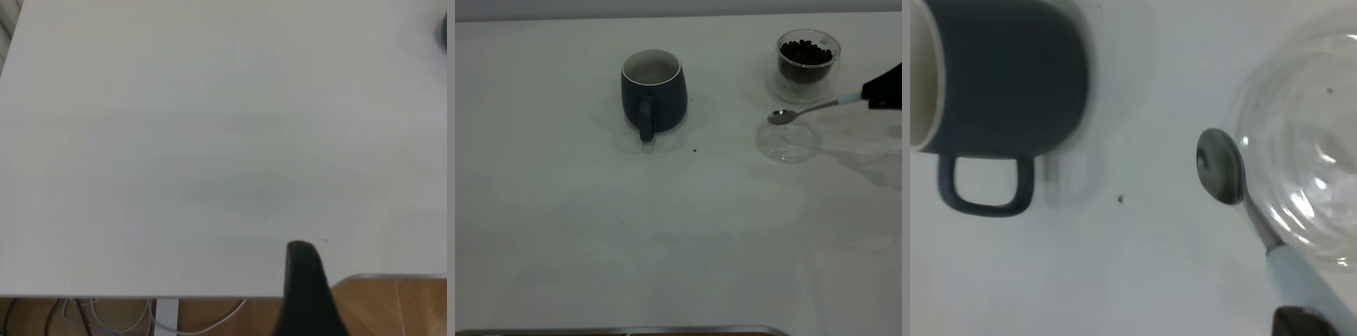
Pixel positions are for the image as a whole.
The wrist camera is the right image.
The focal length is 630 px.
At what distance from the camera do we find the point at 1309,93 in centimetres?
25.0

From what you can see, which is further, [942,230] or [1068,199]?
[942,230]

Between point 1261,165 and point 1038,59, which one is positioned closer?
point 1261,165

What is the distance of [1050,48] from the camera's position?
0.326 meters

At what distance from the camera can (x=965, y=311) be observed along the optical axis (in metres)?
0.475

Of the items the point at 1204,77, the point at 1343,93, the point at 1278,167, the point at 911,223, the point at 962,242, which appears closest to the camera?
the point at 1343,93

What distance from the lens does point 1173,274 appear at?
1.021ft

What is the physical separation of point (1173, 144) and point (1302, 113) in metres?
0.071

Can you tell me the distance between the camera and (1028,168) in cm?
36.2

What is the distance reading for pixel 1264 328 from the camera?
0.274m

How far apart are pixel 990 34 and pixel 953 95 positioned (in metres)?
0.036

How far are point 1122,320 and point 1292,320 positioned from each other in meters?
0.233

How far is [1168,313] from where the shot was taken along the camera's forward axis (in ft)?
1.035

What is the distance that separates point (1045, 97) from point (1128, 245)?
0.291 feet

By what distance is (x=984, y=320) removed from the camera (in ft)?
1.488

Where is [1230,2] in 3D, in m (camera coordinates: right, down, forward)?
(0.041, -0.070, 0.274)

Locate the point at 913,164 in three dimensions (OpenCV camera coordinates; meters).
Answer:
(-0.186, -0.003, 0.527)

